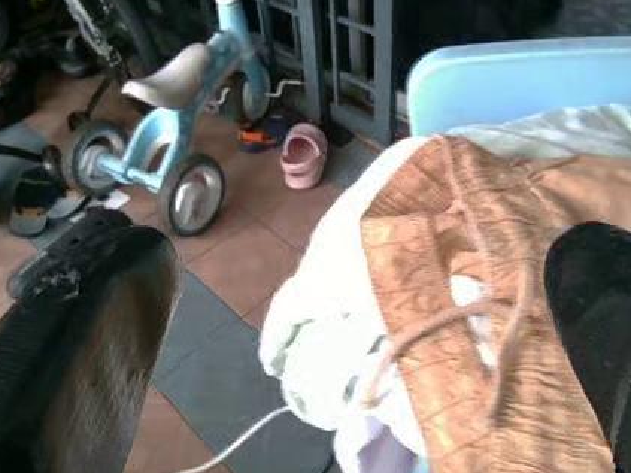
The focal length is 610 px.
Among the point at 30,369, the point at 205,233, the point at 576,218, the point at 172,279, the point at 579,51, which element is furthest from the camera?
the point at 205,233

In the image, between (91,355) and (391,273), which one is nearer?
(91,355)

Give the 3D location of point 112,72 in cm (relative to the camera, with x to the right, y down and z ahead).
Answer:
(-46.1, -37.5, 137.4)

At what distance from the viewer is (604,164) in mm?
324

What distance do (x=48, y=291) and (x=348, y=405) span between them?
0.282m

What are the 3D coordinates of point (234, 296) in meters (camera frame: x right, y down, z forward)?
(-0.142, 0.105, 1.083)

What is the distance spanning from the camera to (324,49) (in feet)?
4.202

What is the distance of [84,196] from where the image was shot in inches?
49.49

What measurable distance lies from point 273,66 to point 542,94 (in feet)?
3.300

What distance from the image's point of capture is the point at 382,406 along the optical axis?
1.004 feet

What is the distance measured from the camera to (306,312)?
380 mm

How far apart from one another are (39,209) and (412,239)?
1.108 metres

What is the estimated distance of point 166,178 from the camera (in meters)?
1.101

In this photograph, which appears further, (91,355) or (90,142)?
(90,142)

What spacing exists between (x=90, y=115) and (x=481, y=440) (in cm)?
129.8

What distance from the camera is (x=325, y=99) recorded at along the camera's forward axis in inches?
52.70

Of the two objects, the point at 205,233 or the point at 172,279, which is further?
the point at 205,233

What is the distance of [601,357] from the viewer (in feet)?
0.276

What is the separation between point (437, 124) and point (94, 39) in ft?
3.793

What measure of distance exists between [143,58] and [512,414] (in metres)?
1.202

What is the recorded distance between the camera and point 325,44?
1.271 meters

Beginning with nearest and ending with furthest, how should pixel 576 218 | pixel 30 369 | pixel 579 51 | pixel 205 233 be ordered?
pixel 30 369 → pixel 576 218 → pixel 579 51 → pixel 205 233

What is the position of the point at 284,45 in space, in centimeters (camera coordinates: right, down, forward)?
(-6.9, -43.5, 136.5)
